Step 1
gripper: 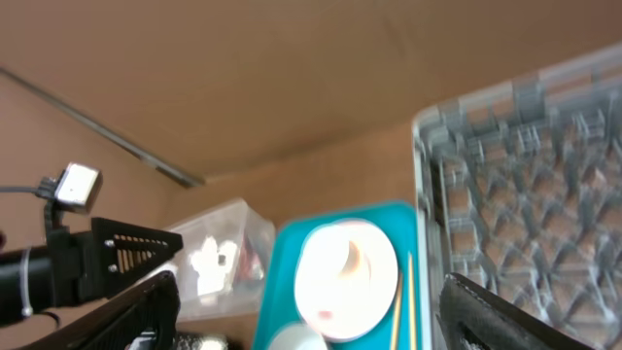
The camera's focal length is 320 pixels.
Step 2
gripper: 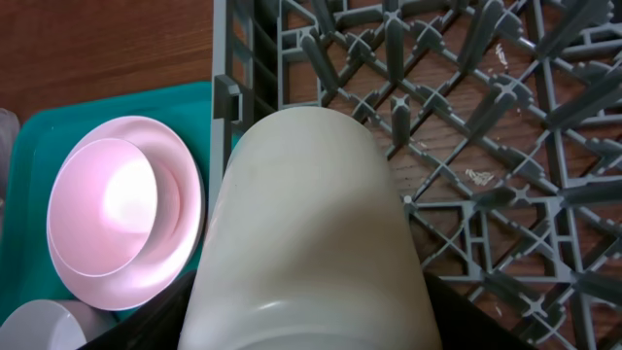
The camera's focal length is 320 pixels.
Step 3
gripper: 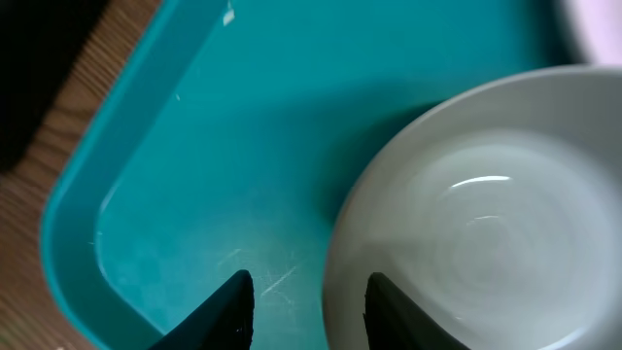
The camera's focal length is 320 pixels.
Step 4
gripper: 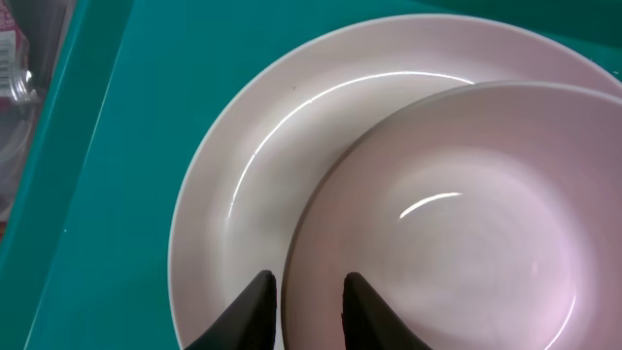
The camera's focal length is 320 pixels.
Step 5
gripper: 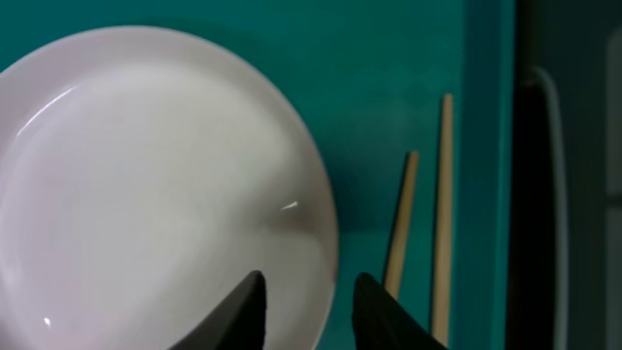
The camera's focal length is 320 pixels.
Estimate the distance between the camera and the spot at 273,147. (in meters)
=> 0.139
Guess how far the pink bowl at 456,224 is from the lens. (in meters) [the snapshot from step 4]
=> 0.124
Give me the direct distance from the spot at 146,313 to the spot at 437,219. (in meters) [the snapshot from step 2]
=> 0.215
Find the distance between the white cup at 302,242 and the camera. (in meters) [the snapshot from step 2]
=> 0.069
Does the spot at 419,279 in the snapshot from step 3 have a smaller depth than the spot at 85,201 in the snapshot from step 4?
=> yes
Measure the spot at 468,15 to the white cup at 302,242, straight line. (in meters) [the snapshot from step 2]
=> 0.261
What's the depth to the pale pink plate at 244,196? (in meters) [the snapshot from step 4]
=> 0.137
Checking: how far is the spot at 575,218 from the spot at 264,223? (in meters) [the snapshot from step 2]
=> 0.224
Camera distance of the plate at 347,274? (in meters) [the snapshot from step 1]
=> 0.445
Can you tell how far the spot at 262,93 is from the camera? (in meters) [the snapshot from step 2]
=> 0.254
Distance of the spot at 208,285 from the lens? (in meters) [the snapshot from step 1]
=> 0.668
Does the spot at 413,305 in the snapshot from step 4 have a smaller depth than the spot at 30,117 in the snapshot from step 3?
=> yes
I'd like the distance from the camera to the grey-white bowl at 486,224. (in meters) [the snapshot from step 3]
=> 0.120
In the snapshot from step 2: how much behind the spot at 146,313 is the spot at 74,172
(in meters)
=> 0.225
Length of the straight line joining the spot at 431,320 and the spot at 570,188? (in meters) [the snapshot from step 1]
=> 0.244
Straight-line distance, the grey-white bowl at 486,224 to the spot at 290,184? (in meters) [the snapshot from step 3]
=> 0.080
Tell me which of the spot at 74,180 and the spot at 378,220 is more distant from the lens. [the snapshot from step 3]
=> spot at 74,180
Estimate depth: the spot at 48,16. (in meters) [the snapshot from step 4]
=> 0.155
